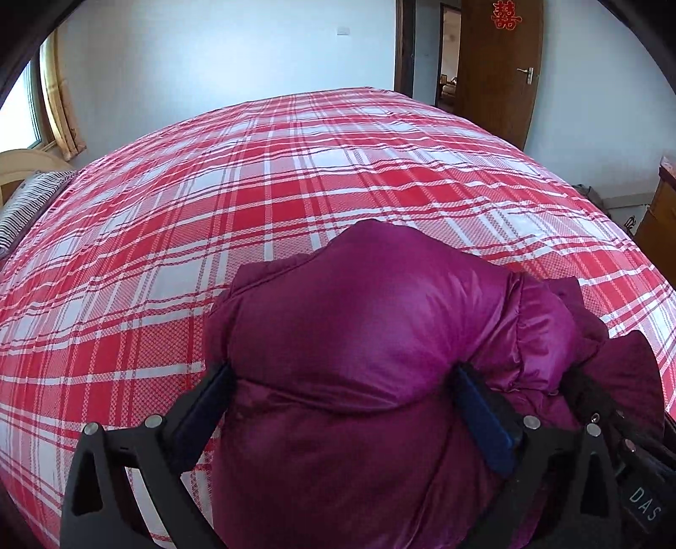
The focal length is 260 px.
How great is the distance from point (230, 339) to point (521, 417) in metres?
0.111

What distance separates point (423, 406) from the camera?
0.296 feet

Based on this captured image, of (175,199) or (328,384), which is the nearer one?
(328,384)

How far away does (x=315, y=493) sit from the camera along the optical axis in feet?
0.225

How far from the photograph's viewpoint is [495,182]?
0.275 metres

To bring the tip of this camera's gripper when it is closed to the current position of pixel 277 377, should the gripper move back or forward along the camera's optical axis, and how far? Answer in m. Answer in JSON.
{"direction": "back", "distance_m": 0.043}

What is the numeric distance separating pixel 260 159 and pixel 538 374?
0.382m

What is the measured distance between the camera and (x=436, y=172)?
285 mm

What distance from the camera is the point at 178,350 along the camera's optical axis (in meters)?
0.146

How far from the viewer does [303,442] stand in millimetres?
79

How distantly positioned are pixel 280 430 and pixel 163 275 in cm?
18.4

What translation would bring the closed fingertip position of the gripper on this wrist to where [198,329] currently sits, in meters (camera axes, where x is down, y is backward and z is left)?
(-0.008, -0.027, 0.096)

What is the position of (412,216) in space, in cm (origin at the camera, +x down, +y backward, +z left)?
(-6.9, -23.0, -6.8)

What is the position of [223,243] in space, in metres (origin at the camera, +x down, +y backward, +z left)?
(-0.042, -0.214, 0.105)

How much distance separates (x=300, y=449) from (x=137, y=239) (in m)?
0.296

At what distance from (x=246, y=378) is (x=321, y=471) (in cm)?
4.6

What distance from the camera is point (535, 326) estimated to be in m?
0.090

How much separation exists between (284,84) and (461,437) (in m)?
2.210

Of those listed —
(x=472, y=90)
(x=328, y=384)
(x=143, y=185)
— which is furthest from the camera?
(x=472, y=90)

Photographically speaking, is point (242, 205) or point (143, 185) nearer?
point (242, 205)

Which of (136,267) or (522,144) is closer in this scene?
(136,267)

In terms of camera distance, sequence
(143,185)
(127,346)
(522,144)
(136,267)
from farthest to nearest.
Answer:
(522,144) > (143,185) > (136,267) > (127,346)

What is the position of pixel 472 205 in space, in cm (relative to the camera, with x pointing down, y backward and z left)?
(-8.9, -23.8, -13.9)

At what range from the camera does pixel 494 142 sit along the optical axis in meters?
0.407

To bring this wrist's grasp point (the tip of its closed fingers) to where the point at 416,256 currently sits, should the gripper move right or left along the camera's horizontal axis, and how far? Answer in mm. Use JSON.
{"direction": "right", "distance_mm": 27}

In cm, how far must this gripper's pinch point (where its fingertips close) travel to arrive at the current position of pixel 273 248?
11.8

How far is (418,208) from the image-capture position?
0.238 metres
